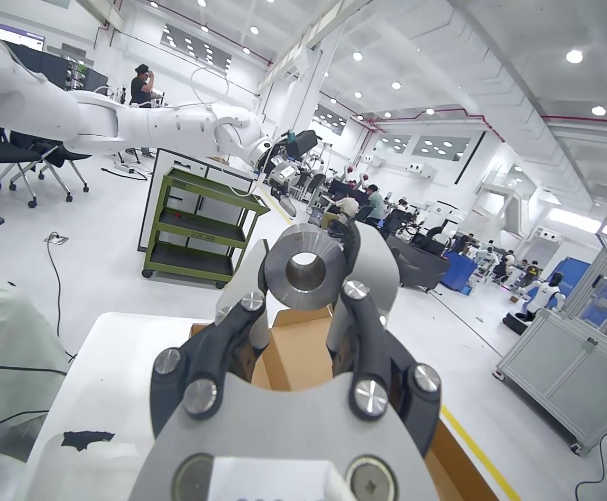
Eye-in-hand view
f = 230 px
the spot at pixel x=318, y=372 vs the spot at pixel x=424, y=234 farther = The spot at pixel x=424, y=234.
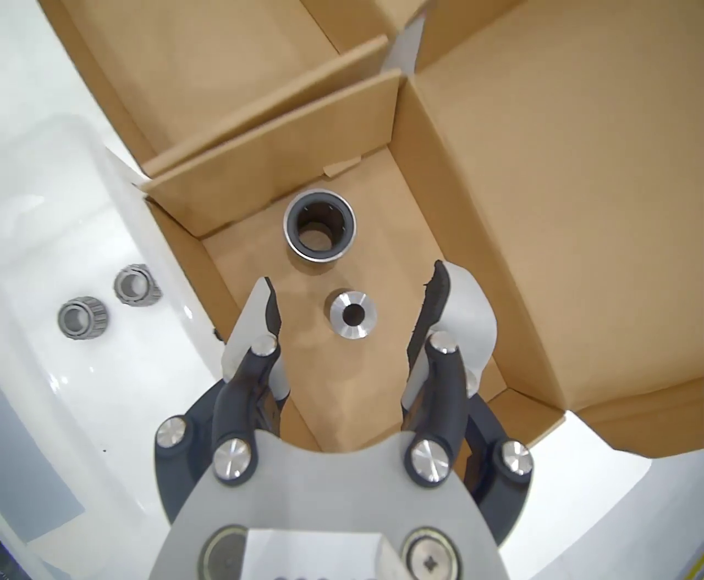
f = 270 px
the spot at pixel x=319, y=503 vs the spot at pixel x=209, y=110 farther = The spot at pixel x=209, y=110.
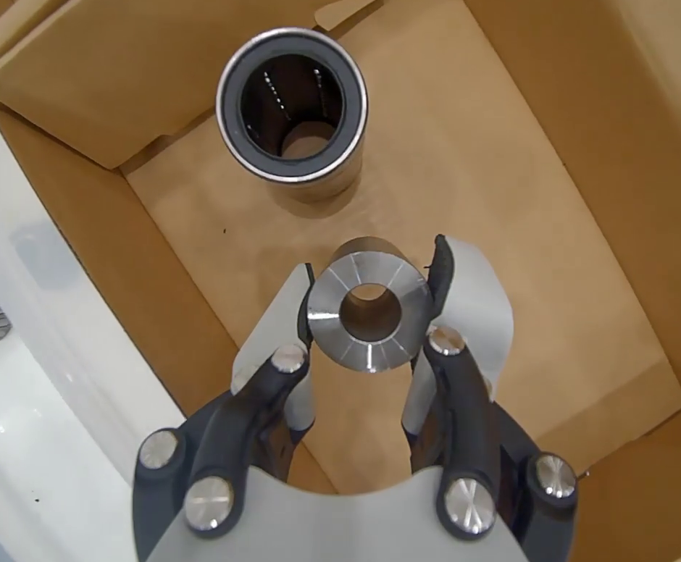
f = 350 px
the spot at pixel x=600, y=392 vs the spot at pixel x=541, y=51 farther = The spot at pixel x=600, y=392.
